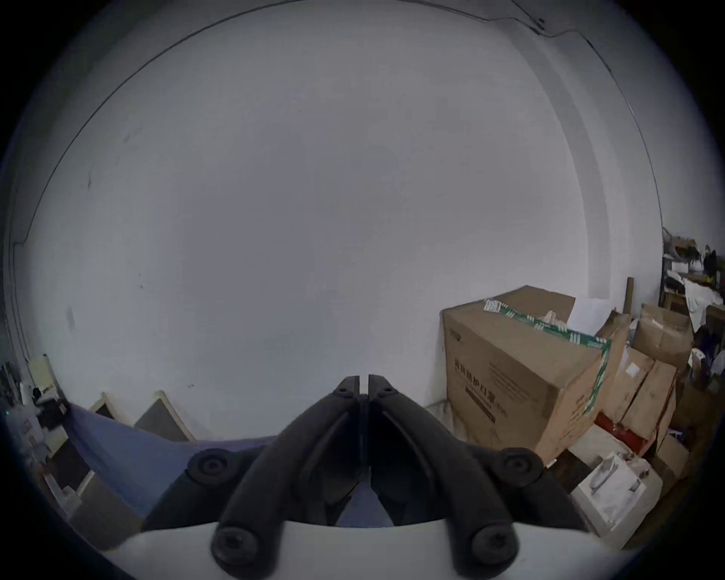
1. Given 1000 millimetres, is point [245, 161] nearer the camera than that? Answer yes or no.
yes
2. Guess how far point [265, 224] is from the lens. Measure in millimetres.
713 millimetres
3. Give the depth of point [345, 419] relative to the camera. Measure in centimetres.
7.5 centimetres
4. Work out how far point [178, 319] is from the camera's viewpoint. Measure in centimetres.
72.2 centimetres
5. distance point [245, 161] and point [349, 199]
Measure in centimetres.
44.0 centimetres
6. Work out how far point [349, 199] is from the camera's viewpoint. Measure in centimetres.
73.4 centimetres
